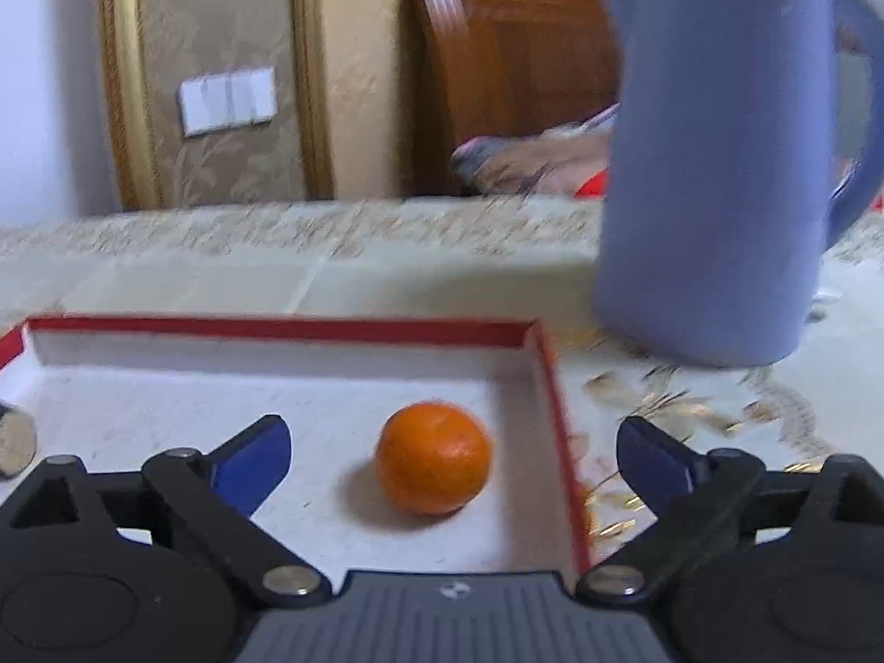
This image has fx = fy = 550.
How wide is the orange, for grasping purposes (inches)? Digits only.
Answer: 1.7
